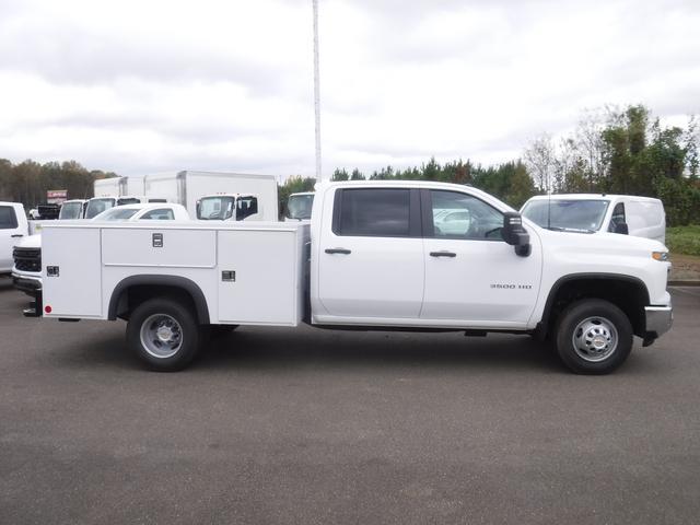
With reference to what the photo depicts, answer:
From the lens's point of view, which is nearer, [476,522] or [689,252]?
[476,522]

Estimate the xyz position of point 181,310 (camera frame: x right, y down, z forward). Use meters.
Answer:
(-1.76, 0.50, 6.96)

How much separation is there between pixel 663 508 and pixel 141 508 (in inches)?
121

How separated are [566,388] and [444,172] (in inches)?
1451

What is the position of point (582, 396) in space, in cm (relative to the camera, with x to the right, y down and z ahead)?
(216, 124, 620)

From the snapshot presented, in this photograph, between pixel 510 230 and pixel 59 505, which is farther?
pixel 510 230

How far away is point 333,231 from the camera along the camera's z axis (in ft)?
22.8

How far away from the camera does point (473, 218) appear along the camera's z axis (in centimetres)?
693

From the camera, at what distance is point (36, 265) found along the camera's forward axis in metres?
10.3

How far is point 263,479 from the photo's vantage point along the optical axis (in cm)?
431

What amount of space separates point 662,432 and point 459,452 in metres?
1.70

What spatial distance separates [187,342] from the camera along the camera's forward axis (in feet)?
22.8

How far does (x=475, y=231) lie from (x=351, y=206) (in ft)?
4.31

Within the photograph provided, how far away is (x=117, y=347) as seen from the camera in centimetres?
829

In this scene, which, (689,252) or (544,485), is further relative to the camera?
(689,252)

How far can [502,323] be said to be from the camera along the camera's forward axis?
687 cm

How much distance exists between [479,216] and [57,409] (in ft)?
14.5

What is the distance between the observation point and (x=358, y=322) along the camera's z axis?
275 inches

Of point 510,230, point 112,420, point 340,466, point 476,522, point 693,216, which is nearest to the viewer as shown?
point 476,522

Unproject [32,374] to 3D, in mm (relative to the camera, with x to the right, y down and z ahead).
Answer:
(-3301, 1165, 6934)

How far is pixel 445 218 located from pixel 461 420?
2300 millimetres

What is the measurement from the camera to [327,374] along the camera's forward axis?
698cm

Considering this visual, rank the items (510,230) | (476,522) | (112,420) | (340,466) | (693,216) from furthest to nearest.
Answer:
1. (693,216)
2. (510,230)
3. (112,420)
4. (340,466)
5. (476,522)
